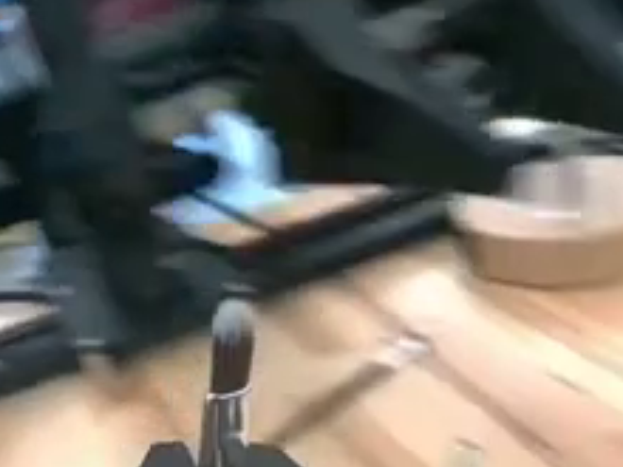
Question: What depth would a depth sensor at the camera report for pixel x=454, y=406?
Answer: 0.493 m

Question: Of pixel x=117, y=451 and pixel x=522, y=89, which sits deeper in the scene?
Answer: pixel x=117, y=451

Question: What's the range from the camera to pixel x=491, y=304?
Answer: 0.588 m

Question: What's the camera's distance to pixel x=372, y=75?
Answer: 0.249 m

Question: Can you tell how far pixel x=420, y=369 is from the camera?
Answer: 0.532 m

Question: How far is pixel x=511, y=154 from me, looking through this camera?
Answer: 0.232 m

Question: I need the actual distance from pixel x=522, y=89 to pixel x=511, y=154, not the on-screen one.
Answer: 0.067 m

